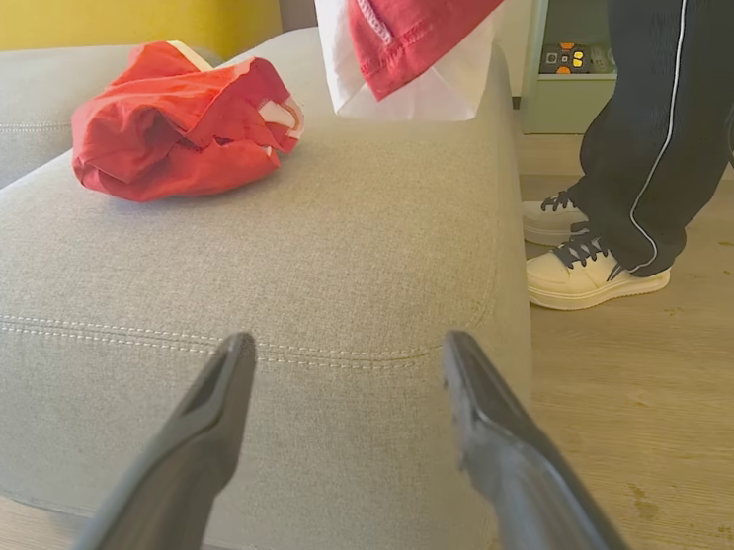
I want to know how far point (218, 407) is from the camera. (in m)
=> 0.083 meters, roughly.
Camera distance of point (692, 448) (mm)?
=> 610 millimeters.
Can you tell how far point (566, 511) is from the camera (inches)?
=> 2.5 inches, roughly.
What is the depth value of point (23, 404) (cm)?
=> 35.4 centimeters or so.
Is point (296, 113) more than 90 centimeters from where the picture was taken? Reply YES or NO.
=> NO
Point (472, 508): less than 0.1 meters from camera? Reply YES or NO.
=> NO
